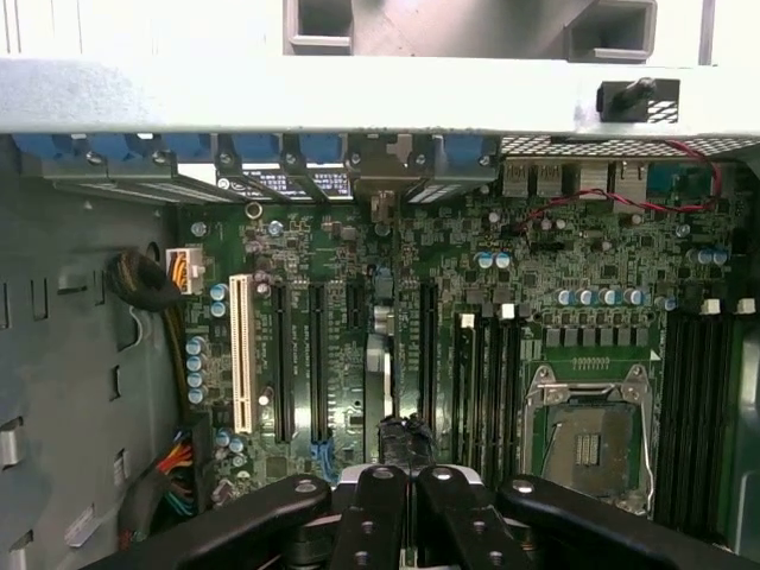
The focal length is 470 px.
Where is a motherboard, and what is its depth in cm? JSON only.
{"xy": [492, 315], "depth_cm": 24.8}
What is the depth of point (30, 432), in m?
0.151
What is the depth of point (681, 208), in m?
0.260
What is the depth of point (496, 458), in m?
0.272
